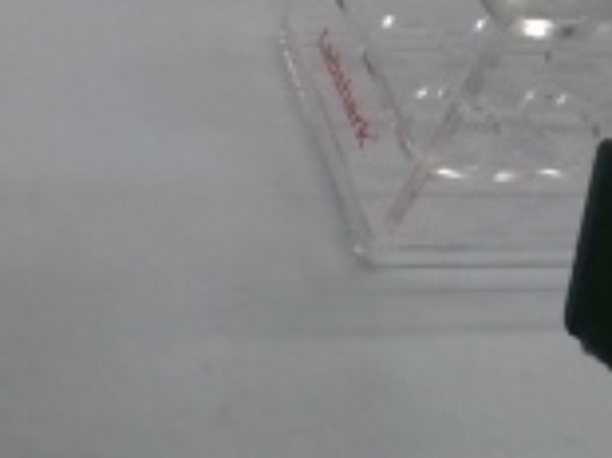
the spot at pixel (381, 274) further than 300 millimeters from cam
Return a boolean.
False

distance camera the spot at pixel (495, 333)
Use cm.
Around 20.3 centimeters.

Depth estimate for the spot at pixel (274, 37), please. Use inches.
Around 9.7 inches.

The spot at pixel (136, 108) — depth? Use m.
Around 0.212 meters.

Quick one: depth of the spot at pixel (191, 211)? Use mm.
Around 198 millimeters.

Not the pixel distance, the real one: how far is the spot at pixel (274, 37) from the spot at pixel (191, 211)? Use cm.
Around 7.2 centimeters.

